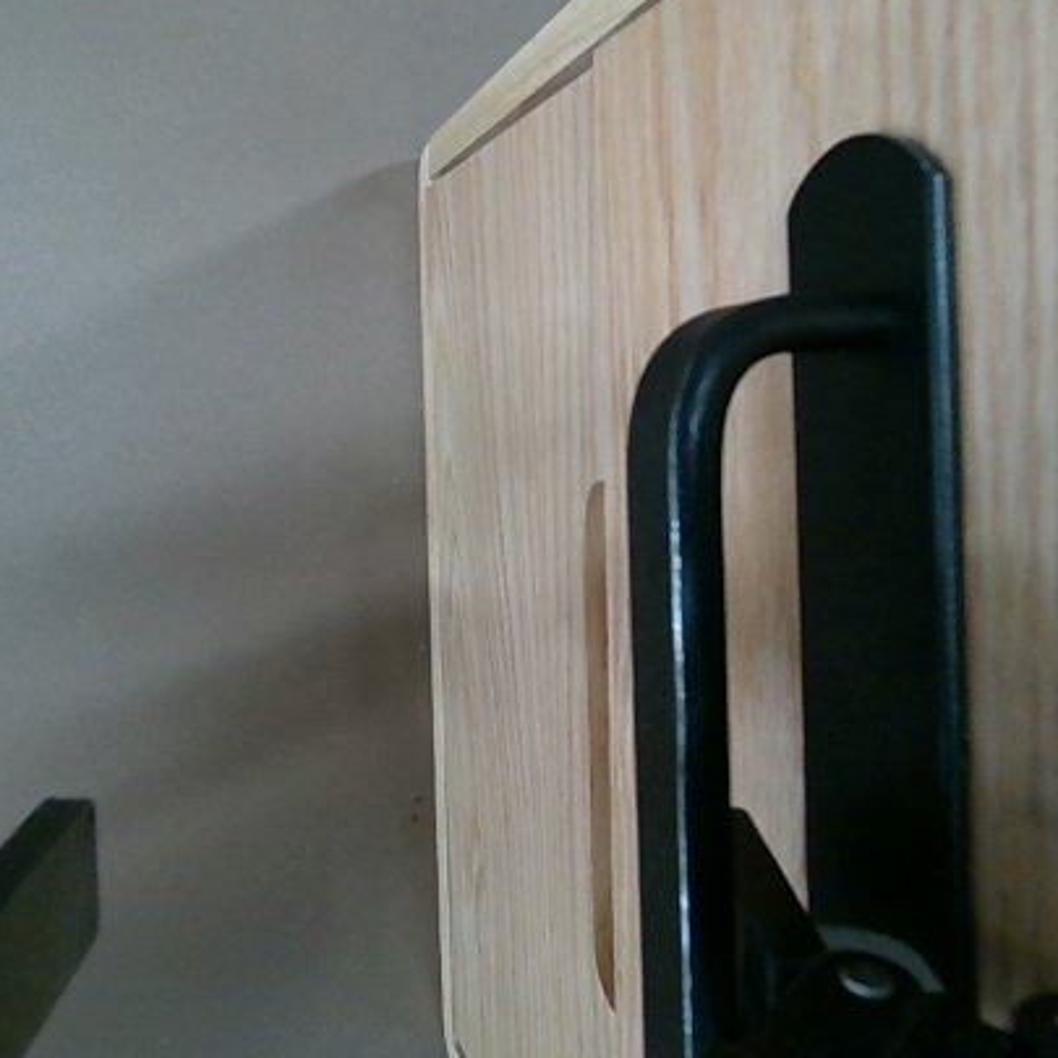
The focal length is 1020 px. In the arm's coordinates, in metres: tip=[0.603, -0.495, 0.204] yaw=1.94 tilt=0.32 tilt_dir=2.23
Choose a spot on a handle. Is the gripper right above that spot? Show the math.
Handle: at (688, 690)
Where the gripper would land: (249, 559)
Offset right in the image ≈ 0.022 m
Offset up in the image ≈ 0.027 m (measured parallel to the ground, though from here the point appears below the landing spot)
Image right, in the arm's axes = (cos(yaw), sin(yaw)) = (cos(1.94), sin(1.94)) = (-0.361, 0.933)
Image up, in the arm's axes = (-sin(yaw), cos(yaw)) = (-0.933, -0.361)
Move = offset right * image right + offset up * image up = 0.022 * (-0.361, 0.933) + 0.027 * (-0.933, -0.361) = (-0.033, 0.011) m
Target = tip + move = (0.603, -0.495) + (-0.033, 0.011) = (0.570, -0.484) m
Length of the move = sqrt((-0.033)^2 + 0.011^2) = 0.035 m
Lined up (within 0.02 m)? 0.035 >= 0.02, so no
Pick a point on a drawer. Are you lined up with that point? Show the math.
Drawer: at (518, 667)
Where the gripper would land: (249, 559)
Offset right in the image ≈ 0.064 m
Offset up in the image ≈ -0.020 m
Image right, in the arm's axes = (cos(yaw), sin(yaw)) = (cos(1.94), sin(1.94)) = (-0.361, 0.933)
Image up, in the arm's axes = (-sin(yaw), cos(yaw)) = (-0.933, -0.361)
Move = offset right * image right + offset up * image up = 0.064 * (-0.361, 0.933) + (-0.020) * (-0.933, -0.361) = (-0.004, 0.067) m
Target = tip + move = (0.603, -0.495) + (-0.004, 0.067) = (0.599, -0.428) m
Length of the move = sqrt((-0.004)^2 + 0.067^2) = 0.067 m
Lined up (within 0.02 m)? 0.067 >= 0.02, so no
